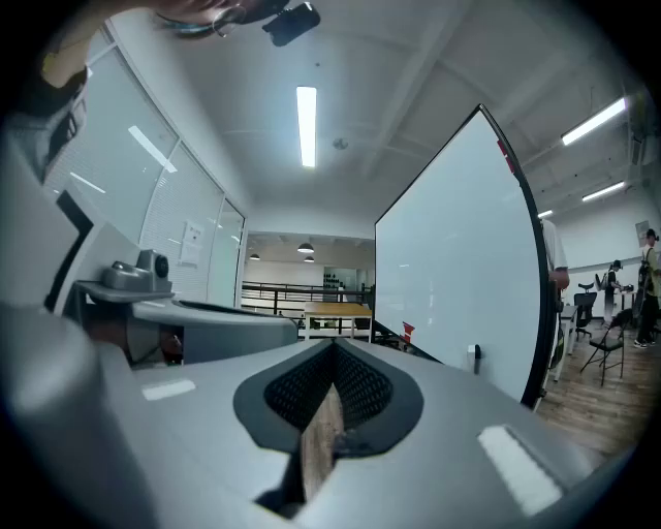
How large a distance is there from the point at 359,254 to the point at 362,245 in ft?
0.835

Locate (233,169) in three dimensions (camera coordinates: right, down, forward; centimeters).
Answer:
(-168.2, -156.8, 219.1)

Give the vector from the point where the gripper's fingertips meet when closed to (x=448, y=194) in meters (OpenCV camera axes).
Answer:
(0.490, -0.329, 0.422)

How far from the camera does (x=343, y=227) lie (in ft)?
10.242

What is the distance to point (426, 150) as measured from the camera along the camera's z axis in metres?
2.194

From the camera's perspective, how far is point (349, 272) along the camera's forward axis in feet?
12.936

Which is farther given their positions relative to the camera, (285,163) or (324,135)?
(285,163)

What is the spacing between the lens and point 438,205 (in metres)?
0.596

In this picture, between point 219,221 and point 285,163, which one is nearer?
point 219,221

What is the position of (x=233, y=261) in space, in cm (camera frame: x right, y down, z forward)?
(-177.9, 1.1, 255.9)

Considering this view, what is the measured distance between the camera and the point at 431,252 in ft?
2.159

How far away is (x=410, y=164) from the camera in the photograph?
2547 millimetres

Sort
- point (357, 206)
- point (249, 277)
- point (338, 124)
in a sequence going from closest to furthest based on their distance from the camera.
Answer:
1. point (338, 124)
2. point (357, 206)
3. point (249, 277)

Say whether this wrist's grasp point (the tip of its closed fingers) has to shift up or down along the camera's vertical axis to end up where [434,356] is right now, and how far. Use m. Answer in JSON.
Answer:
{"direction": "down", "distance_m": 0.370}

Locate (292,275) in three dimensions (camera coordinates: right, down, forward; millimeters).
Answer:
(-1018, 365, 3965)

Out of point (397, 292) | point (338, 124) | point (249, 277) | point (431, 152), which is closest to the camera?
point (397, 292)

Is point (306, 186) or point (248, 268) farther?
point (248, 268)

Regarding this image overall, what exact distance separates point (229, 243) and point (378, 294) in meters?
2.491

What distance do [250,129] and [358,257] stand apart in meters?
3.547

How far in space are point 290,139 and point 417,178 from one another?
7.166ft

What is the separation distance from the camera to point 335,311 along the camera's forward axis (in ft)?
7.017

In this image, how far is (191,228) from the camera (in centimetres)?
145.4

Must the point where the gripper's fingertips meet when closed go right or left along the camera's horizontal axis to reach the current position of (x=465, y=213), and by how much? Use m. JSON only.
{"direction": "right", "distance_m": 0.492}

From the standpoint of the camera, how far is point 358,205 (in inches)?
130.13

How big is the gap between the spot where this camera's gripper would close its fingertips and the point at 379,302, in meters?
1.259

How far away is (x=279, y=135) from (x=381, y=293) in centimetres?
254.9

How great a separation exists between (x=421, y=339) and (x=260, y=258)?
410.7cm
